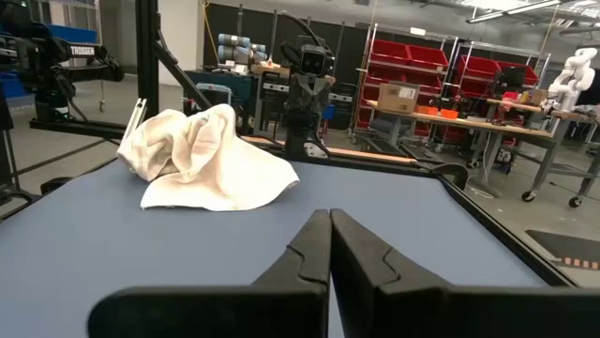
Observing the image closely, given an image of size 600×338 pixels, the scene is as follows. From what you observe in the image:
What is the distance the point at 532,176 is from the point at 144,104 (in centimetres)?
468.9

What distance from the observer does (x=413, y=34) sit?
451.1cm

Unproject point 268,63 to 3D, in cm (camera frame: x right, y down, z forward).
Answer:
(-30.9, -103.1, 290.5)

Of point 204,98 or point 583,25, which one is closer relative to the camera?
point 204,98

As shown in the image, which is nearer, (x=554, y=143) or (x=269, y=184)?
(x=269, y=184)

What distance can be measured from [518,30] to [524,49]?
1.112 ft

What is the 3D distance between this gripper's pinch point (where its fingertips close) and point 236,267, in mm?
282

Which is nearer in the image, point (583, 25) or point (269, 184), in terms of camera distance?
point (269, 184)

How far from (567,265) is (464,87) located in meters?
3.055

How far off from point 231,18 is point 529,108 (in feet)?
12.766

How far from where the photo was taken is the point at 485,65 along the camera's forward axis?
4358mm

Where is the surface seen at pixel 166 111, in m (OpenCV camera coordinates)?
(-0.255, -0.113, 0.573)

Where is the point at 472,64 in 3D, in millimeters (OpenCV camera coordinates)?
(2493, -1553, 4385)

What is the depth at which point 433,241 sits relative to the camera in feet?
1.569

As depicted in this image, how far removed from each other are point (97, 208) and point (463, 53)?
17.001 feet

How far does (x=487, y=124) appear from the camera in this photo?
115.34 inches

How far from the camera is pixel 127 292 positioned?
3.5 centimetres

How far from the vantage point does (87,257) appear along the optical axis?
13.37 inches

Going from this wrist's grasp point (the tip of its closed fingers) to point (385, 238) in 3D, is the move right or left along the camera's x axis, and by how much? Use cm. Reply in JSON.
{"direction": "right", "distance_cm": 12.1}

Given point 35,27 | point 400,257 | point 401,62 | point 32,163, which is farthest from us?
point 401,62

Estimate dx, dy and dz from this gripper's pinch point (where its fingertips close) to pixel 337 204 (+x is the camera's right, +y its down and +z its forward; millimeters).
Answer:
(58, 42, 450)

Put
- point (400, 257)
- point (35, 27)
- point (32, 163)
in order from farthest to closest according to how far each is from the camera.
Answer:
point (32, 163) → point (35, 27) → point (400, 257)

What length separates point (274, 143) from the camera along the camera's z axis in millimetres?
835

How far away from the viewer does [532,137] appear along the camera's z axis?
3014 mm

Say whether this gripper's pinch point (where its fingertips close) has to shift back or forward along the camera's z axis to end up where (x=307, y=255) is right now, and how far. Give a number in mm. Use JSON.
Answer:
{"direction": "back", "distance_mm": 38}

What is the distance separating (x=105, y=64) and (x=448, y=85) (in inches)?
175.13

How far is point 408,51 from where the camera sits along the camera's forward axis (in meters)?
4.314
